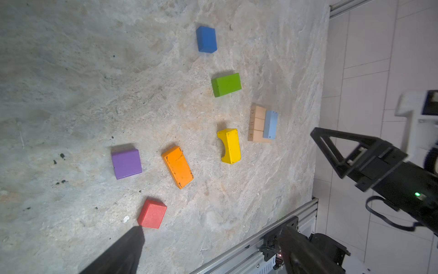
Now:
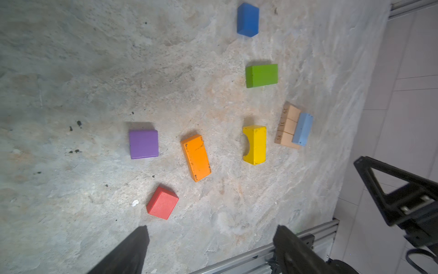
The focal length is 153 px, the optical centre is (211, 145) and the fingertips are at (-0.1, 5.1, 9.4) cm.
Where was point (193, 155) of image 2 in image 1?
[175, 165]
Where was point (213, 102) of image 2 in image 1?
[186, 115]
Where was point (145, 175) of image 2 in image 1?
[132, 191]
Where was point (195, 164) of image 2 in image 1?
[178, 172]
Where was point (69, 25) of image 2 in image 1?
[42, 69]
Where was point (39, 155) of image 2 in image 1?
[27, 191]
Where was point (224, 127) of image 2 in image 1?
[200, 134]
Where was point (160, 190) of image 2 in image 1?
[148, 202]
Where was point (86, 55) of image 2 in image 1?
[61, 93]
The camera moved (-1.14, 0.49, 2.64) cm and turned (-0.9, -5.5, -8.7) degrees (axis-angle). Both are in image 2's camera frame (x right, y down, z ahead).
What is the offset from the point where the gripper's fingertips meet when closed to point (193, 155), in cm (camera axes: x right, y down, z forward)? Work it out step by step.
Match in image 1: (175, 165)
Lens distortion: small
Without the rotation = (175, 165) rotated by (0.9, 5.5, 8.7) degrees = (188, 158)
Shift in x = 188 − 193 = -5 px, too small to triangulate
Depth ≈ 21.1 cm
Right of the camera = (x − centre x) × depth / focal length = (193 − 211) × 21.1 / 153 = -2.5 cm
Down from the camera = (y − centre y) × depth / focal length = (155 − 145) × 21.1 / 153 = 1.4 cm
From the fingertips = (right, down, depth) − fingertips = (-2.5, 1.4, 21.1) − (-0.1, 5.1, 9.4) = (-2.4, -3.7, 11.7) cm
Would closing now pinch that exact spot? no
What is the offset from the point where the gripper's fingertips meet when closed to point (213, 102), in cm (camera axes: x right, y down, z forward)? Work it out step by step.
Match in image 1: (186, 115)
Lens distortion: small
Without the rotation = (186, 115) rotated by (0.9, 5.5, 8.7) degrees = (206, 110)
Shift in y = 110 − 102 = 8 px, too small to triangulate
Depth ≈ 22.7 cm
Right of the camera ≈ 0.3 cm
Down from the camera ≈ -6.0 cm
From the fingertips = (right, down, depth) − fingertips = (0.3, -6.0, 22.7) − (-0.1, 5.1, 9.4) = (0.4, -11.1, 13.3) cm
Would closing now pinch that exact spot? no
